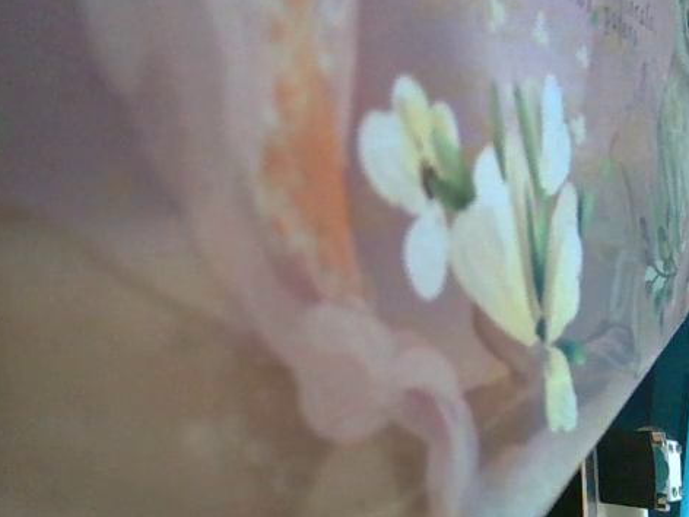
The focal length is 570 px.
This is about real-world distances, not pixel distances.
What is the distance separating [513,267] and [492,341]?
0.034 ft

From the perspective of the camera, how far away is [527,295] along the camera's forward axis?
7.6 cm

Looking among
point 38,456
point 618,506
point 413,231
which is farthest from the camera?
point 618,506

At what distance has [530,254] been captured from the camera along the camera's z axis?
0.077 meters

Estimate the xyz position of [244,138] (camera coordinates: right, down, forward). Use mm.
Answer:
(-8, -10, 48)

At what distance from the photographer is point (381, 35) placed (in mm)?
59

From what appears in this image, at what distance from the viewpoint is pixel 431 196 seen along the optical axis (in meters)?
0.063

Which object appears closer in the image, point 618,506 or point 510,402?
point 510,402

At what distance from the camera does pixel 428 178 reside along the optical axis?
6.3cm

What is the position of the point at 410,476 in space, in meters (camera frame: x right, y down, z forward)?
(0.007, 0.022, 0.057)

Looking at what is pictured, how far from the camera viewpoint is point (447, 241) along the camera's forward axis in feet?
0.212

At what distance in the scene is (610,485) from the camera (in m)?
0.173

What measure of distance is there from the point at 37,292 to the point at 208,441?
0.057 ft

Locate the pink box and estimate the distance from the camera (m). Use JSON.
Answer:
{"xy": [291, 156], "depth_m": 0.051}

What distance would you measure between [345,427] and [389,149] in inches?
1.10

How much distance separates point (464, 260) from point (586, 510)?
0.459ft

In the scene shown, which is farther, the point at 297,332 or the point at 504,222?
the point at 504,222

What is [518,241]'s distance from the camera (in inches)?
2.97
